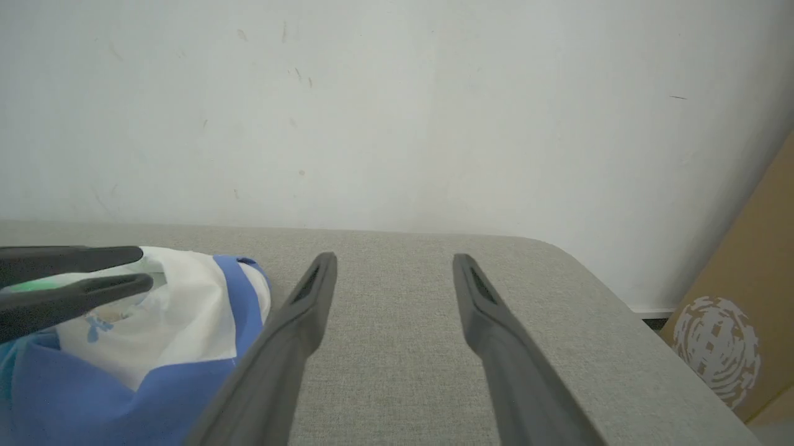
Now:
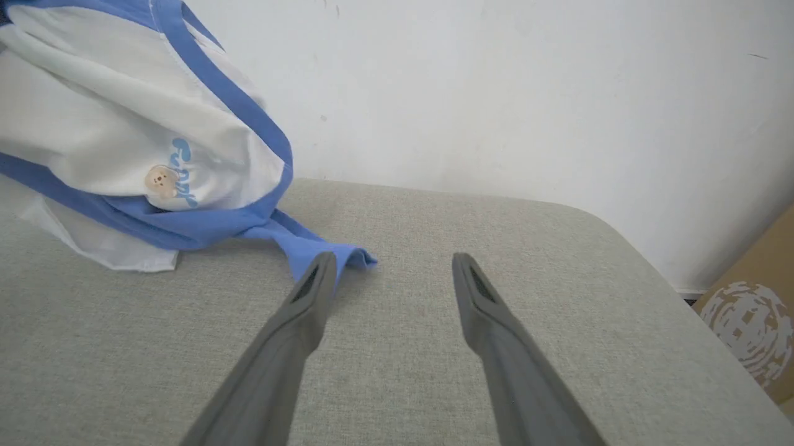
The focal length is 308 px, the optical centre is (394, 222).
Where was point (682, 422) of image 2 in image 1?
[631, 426]
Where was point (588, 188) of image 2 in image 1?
[549, 220]
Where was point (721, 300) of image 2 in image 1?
[689, 316]
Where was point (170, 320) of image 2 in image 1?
hidden
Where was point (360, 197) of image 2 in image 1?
[335, 243]
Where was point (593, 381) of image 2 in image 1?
hidden
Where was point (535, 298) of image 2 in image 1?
hidden
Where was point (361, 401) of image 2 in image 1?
[334, 427]
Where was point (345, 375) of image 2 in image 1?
[319, 406]
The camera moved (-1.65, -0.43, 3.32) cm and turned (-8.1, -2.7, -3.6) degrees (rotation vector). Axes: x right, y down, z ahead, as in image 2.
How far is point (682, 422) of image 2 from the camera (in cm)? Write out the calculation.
Same point in image 1: (631, 426)
Lens distortion: too large to triangulate
Depth by eye ≈ 18.8 cm
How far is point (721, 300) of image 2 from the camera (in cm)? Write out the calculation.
Same point in image 1: (689, 316)
Lens distortion: too large to triangulate
Depth by eye ≈ 63.0 cm
